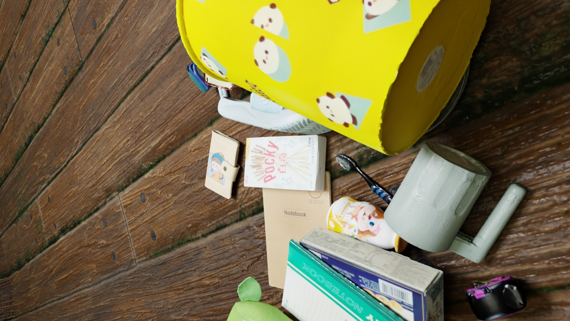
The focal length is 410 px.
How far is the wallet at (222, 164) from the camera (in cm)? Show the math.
Endpoints: (227, 135), (219, 194)
Physical span ≈ 11.4 cm
Apparent span = √((227 − 219)² + (194 − 135)²) = 60 px
Depth = focal length × physical span ÷ apparent span = 410 × 11.4 ÷ 60 = 77.9 cm
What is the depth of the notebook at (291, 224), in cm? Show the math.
Endpoints: (277, 189), (283, 288)
Physical span ≈ 16.5 cm
Apparent span = √((283 − 277)² + (288 − 189)²) = 99 px
Depth = focal length × physical span ÷ apparent span = 410 × 16.5 ÷ 99 = 68.3 cm
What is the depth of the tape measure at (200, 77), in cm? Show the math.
Endpoints: (187, 65), (208, 89)
Physical span ≈ 6.0 cm
Apparent span = √((208 − 187)² + (89 − 65)²) = 32 px
Depth = focal length × physical span ÷ apparent span = 410 × 6.0 ÷ 32 = 76.9 cm
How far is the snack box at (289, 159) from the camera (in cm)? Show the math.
Endpoints: (245, 163), (325, 163)
Physical span ≈ 13.0 cm
Apparent span = 325 − 245 = 80 px
Depth = focal length × physical span ÷ apparent span = 410 × 13.0 ÷ 80 = 66.6 cm
